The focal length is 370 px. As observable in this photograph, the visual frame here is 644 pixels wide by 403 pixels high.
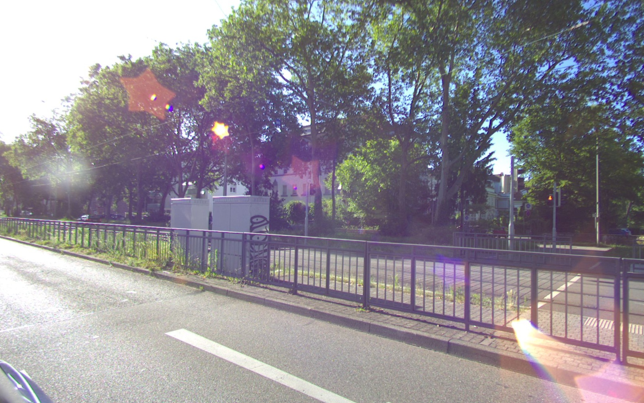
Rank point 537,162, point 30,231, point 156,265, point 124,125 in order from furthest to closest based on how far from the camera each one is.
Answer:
point 537,162, point 124,125, point 30,231, point 156,265

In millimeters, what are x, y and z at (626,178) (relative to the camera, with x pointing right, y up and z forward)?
(32773, 2381, 39658)

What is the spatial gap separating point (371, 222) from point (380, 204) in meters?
2.61

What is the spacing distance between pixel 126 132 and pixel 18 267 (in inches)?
1098

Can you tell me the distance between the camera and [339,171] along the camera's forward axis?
161 ft

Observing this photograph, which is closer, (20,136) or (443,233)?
(443,233)

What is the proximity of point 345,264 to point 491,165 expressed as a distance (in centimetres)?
4840

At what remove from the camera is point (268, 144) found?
37.1 metres

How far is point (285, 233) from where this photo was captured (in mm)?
6176

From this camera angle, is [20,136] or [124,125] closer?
[124,125]

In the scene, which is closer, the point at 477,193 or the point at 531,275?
the point at 531,275

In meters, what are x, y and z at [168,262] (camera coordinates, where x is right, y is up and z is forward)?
(-3.71, -1.43, 9.11)

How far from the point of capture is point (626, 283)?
27.6 ft

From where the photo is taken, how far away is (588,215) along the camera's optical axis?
3576cm

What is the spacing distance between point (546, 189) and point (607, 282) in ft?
111

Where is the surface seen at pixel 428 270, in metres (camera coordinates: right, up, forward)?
(2.86, -1.80, 9.99)

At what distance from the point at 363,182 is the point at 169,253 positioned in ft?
120

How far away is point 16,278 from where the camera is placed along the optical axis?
822 centimetres

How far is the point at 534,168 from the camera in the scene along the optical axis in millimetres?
37845

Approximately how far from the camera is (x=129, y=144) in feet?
115

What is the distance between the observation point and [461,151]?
72.9ft

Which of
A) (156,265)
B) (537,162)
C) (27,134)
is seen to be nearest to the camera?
(156,265)

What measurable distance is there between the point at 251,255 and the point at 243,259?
22 centimetres
